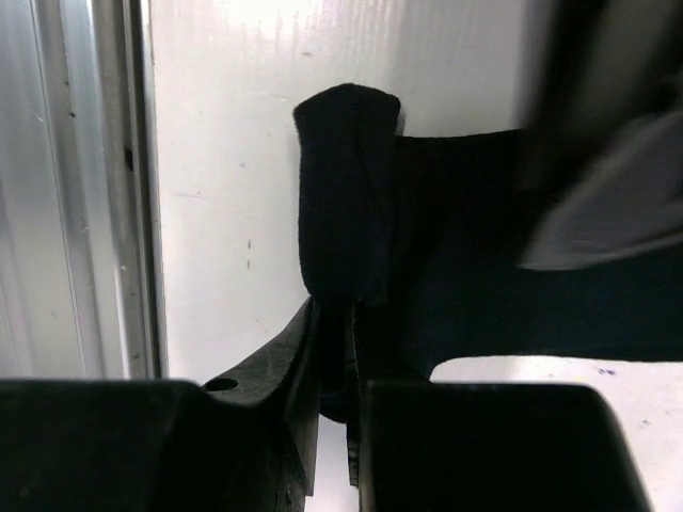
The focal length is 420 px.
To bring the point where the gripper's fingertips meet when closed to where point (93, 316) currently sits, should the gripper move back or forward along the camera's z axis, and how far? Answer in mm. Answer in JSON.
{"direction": "forward", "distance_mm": 19}

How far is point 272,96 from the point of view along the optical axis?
0.14m

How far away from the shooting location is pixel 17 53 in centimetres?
13.3

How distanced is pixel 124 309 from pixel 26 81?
0.09m

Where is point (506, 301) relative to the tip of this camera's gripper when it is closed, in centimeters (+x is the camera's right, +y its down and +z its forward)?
(6.2, -0.1, 0.3)

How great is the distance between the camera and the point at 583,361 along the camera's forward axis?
16.7 centimetres

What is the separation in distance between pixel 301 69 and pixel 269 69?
10mm

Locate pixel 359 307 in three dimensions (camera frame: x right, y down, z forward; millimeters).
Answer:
(3, 17, 132)

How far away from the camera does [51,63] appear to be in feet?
0.44

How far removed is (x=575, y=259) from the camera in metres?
0.10

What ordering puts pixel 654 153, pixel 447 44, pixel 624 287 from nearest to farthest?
pixel 654 153
pixel 447 44
pixel 624 287

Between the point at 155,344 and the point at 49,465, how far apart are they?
0.16 metres

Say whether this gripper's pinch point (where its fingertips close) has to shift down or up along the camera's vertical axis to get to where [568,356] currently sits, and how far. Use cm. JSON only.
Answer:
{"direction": "down", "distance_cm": 2.2}

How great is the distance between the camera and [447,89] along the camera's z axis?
13.3 centimetres

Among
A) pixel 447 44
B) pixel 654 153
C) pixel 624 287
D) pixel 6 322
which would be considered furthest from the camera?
pixel 6 322

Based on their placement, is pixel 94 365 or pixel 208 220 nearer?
pixel 208 220

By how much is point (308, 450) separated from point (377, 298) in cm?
6.1

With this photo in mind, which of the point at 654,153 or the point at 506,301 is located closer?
the point at 654,153

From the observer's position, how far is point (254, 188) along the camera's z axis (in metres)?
0.15

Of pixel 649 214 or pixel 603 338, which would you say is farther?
pixel 603 338

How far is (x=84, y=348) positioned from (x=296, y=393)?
145 mm

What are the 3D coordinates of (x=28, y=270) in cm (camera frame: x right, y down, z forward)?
(-12.5, 0.6, 16.1)

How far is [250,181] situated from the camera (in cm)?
14.7

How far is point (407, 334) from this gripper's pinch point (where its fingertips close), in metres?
0.03

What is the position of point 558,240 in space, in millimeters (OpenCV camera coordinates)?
(49, -3, 97)

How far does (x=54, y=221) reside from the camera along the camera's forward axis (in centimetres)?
15.4

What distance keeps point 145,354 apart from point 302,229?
3.76 inches
